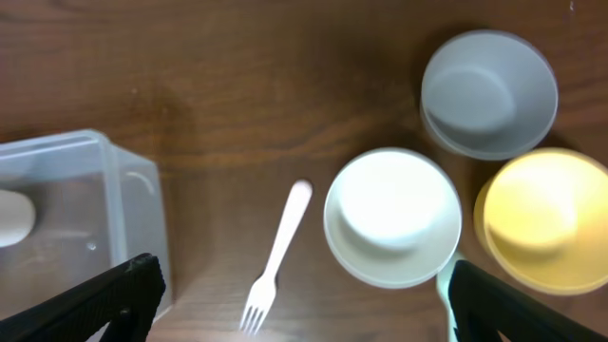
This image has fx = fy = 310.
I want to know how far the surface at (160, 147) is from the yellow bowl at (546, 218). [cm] 40.9 centimeters
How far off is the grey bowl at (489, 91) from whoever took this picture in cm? 32.0 centimeters
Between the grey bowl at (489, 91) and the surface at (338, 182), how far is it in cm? 19.3 centimeters
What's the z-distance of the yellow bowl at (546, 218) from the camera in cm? 30.0 centimeters
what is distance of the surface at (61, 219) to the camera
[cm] 34.3 centimeters
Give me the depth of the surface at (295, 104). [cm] 33.8 centimeters
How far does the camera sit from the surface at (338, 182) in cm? 27.7 centimeters
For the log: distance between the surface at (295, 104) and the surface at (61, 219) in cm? 29.3 centimeters
